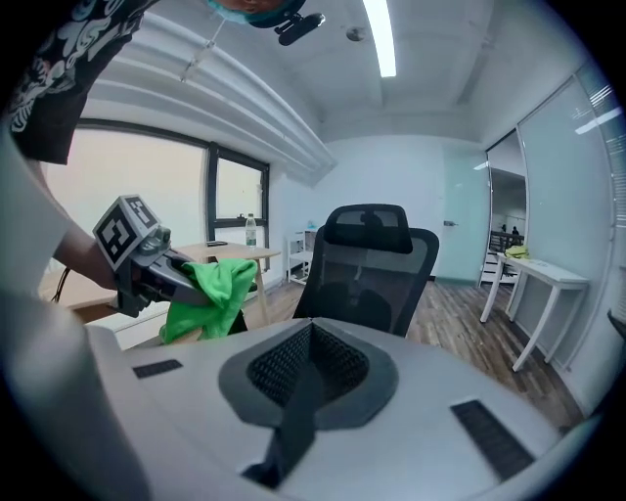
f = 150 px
Locate a chair with one point.
(377, 263)
Pixel (417, 296) or the cloth at (211, 289), which one's closer? Answer in a sentence.
That would be the cloth at (211, 289).
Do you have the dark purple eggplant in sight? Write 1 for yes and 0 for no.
0
